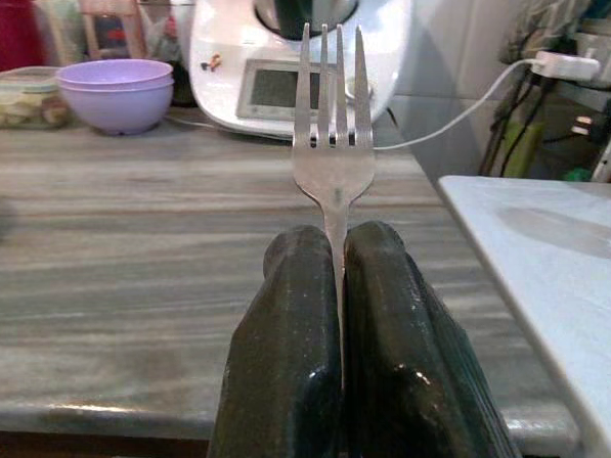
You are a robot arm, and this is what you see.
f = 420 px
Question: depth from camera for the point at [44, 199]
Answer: about 0.374 metres

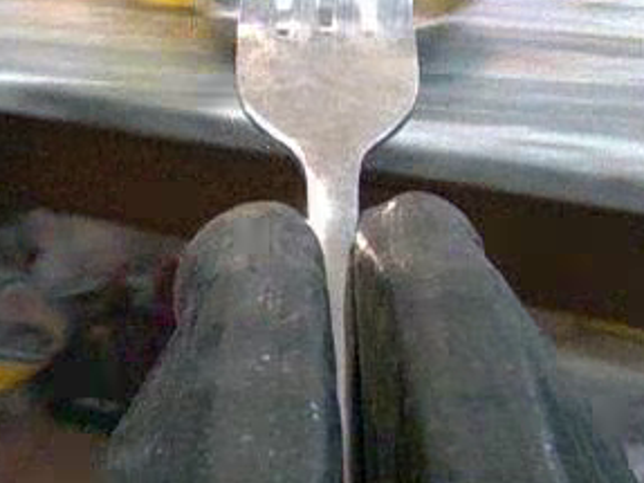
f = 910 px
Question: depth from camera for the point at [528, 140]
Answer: about 0.417 metres

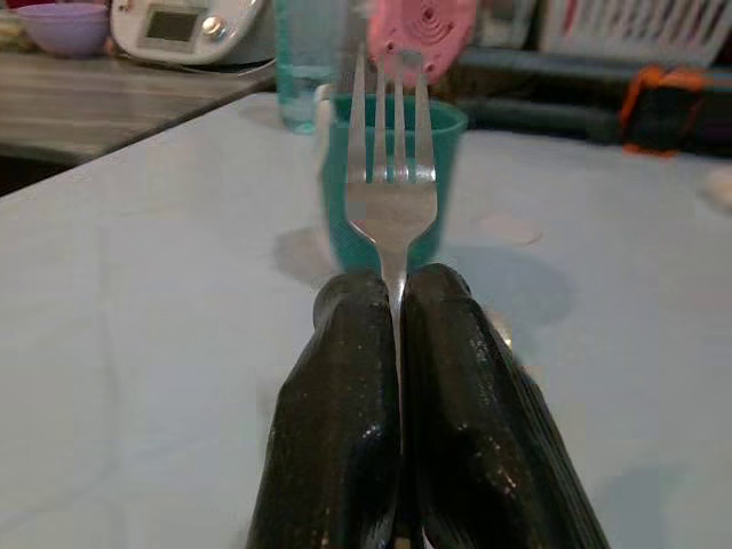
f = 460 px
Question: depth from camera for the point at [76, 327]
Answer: about 0.220 metres

